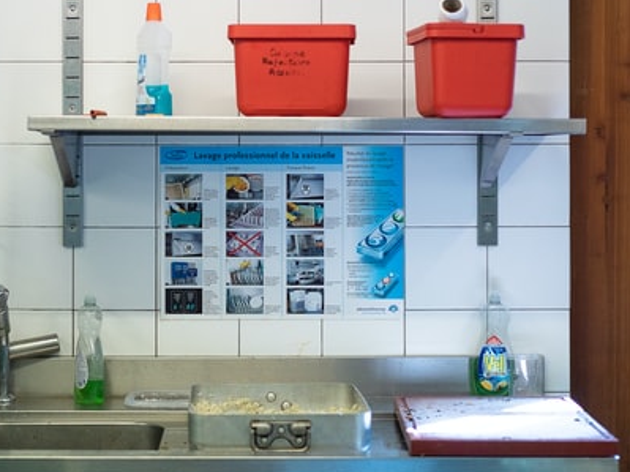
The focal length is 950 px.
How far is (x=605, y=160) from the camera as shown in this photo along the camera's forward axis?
223 centimetres

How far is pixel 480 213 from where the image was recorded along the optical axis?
7.30ft

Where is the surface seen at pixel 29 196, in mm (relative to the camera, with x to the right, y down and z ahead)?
(-659, -91, 2165)

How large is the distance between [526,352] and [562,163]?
0.45 m

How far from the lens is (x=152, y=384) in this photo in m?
2.16

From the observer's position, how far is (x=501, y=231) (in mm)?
2238

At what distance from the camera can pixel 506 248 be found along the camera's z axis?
224 cm

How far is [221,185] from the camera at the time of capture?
2192 millimetres

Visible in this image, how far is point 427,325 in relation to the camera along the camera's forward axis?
2.23 m

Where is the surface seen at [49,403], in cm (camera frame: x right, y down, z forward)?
(-59, 37, 210)

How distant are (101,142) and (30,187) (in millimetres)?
193

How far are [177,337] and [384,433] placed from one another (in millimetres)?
563

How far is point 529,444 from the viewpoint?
68.0 inches

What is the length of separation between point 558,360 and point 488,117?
643mm

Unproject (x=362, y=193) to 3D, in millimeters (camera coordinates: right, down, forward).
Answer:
(109, -99, 2213)

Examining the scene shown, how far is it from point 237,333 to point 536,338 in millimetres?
691

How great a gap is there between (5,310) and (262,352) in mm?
587

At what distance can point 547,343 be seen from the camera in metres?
2.25
